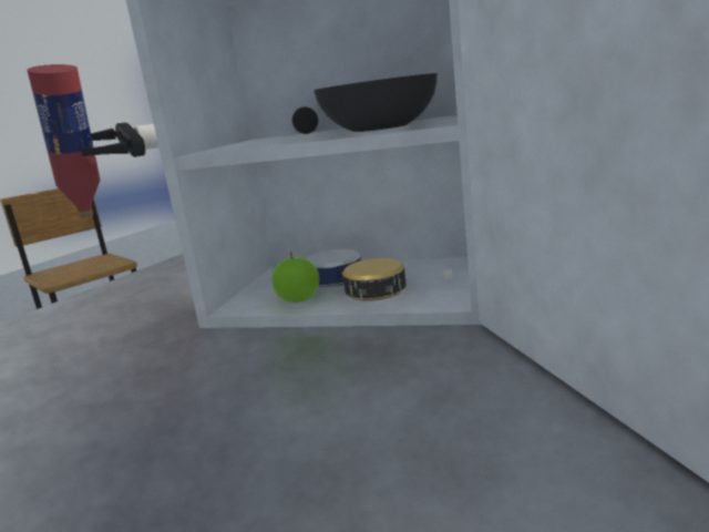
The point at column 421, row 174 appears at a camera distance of 0.84 meters.
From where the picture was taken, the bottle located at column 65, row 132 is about 1.09 meters away.
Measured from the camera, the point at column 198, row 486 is 0.43 meters away.
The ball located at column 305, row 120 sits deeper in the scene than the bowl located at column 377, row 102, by 0.16 meters.
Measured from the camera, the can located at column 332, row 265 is 0.79 meters away.
